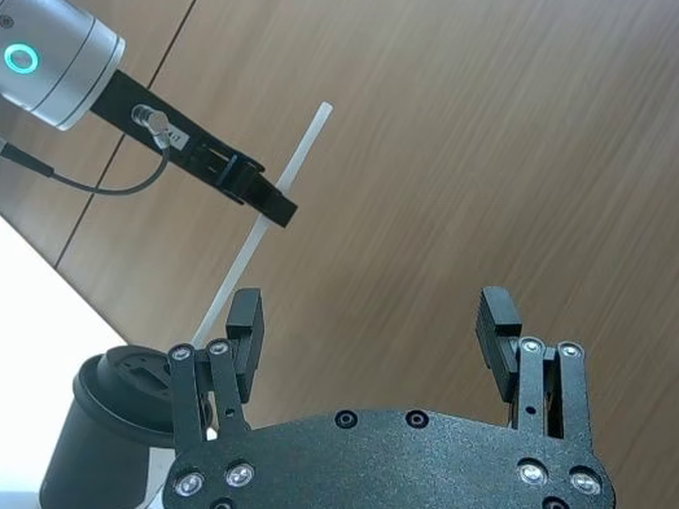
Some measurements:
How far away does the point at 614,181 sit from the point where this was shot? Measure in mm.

388 mm

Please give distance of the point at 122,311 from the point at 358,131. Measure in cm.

35.1 cm

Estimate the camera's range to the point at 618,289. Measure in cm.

37.5 cm

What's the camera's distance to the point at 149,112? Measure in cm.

24.8 cm

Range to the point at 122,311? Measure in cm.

60.4 cm

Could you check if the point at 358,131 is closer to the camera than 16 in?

nope

